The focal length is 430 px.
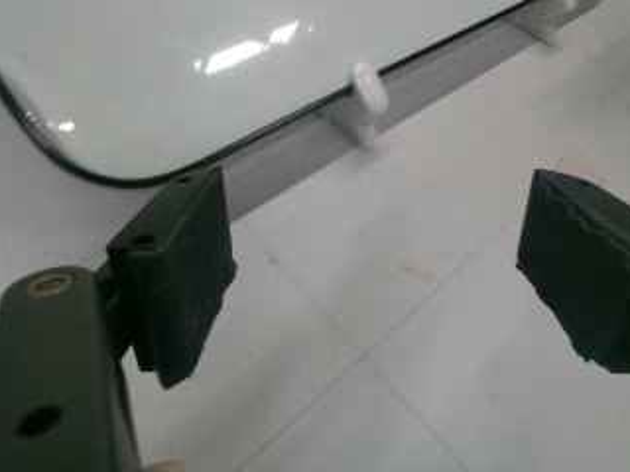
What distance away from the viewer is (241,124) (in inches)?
6.14

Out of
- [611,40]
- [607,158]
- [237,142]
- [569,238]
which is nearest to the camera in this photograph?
[569,238]

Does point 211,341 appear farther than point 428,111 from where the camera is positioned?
No

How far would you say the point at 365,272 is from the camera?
0.541ft

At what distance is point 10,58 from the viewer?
0.411ft

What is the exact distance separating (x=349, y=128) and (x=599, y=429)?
15.5cm

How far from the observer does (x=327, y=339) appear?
14.9 cm

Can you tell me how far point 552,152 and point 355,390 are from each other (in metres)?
0.163

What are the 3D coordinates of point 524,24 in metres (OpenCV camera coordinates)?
(0.140, -0.141, 0.272)

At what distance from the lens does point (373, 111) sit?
0.177m

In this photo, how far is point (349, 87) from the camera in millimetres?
176

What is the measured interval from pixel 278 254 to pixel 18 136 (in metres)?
0.125

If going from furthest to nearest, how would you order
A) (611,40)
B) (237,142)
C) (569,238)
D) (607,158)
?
(611,40)
(607,158)
(237,142)
(569,238)

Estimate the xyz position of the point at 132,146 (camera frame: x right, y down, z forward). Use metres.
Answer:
(-0.058, -0.029, 0.140)

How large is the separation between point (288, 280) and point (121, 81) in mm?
86

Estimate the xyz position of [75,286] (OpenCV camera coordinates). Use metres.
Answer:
(-0.040, 0.008, 0.074)

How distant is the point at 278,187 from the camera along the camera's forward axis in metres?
0.185

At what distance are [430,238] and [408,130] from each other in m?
0.065

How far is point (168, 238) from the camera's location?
7.7 cm

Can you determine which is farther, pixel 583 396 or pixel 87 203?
pixel 87 203

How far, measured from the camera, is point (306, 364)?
144mm

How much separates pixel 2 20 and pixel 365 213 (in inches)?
5.18
